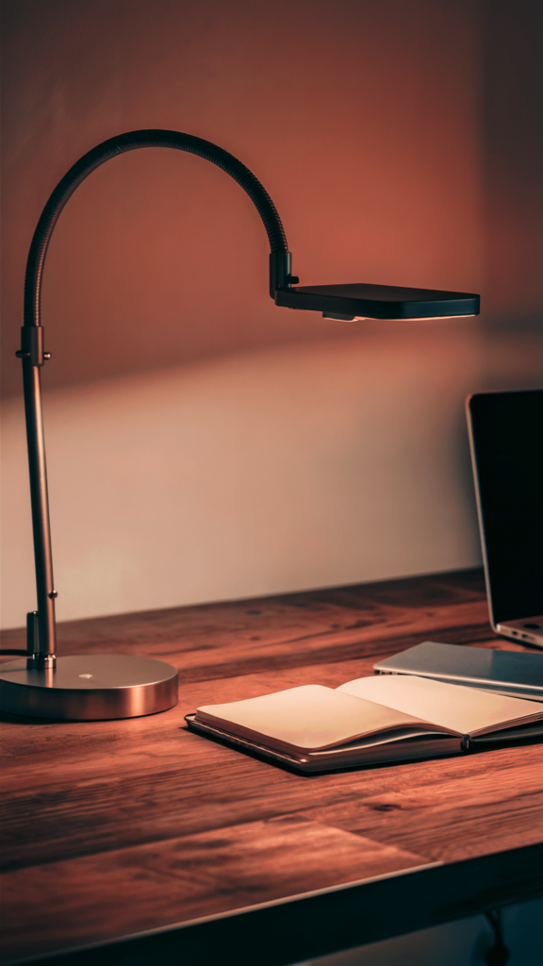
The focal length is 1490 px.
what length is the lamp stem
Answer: Around 27.7 cm, longest side.
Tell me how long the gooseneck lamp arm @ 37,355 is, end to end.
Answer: around 44.2 cm
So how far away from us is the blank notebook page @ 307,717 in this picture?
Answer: About 113.9 cm.
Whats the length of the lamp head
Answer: close to 15.7 cm
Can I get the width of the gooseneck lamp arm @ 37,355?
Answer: I'd say 20.1 cm.
